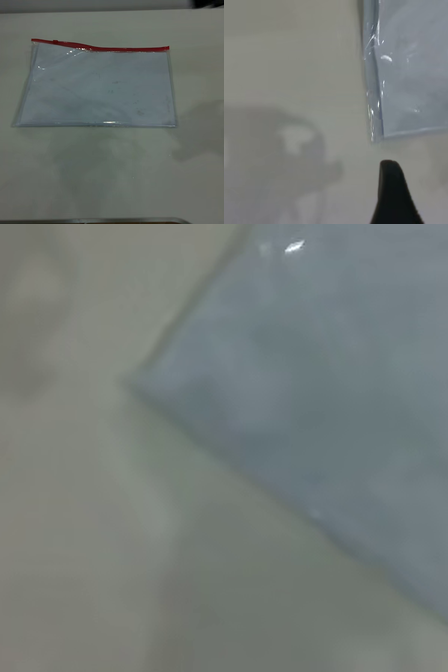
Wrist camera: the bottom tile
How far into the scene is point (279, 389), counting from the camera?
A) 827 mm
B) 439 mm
B
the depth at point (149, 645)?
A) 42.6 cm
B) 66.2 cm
A
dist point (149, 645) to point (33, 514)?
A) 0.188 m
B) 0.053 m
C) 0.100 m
C
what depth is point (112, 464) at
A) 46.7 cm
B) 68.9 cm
A
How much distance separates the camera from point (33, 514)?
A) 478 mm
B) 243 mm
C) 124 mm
A
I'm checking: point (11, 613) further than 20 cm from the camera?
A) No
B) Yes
B
